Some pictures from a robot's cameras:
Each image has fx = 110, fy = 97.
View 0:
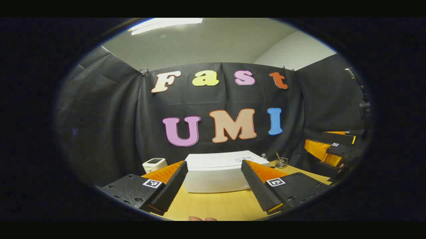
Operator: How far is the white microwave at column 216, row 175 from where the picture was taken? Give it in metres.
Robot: 0.412
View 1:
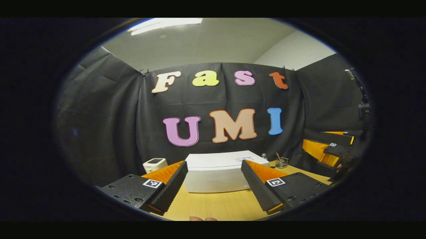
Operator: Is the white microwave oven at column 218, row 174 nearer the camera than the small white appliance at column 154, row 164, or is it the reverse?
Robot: white microwave oven
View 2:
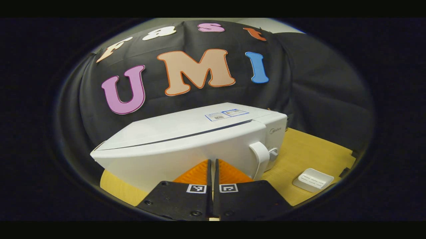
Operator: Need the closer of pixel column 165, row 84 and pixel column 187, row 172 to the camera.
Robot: pixel column 187, row 172
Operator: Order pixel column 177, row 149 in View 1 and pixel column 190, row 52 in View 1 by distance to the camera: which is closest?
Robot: pixel column 177, row 149 in View 1
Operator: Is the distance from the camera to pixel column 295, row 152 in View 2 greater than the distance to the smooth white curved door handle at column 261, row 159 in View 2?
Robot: yes
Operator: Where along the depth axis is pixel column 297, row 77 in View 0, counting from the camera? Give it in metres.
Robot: 0.771
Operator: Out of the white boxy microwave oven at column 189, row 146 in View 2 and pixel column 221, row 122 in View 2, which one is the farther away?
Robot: pixel column 221, row 122 in View 2
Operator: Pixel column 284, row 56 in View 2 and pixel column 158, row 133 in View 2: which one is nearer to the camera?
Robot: pixel column 158, row 133 in View 2
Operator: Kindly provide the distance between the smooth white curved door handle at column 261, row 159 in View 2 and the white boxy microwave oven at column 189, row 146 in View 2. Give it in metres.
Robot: 0.106
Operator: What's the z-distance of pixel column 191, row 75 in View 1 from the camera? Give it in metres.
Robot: 0.799
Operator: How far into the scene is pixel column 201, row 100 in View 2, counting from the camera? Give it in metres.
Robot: 0.500
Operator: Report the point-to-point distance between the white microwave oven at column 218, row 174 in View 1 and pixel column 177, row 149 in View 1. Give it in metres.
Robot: 0.462
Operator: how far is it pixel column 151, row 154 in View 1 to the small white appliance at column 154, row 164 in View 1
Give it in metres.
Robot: 0.189
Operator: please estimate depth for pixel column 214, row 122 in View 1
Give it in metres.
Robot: 0.772
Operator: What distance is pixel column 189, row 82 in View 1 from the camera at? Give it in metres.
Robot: 0.793
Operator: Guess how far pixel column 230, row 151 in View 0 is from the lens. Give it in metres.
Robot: 0.767
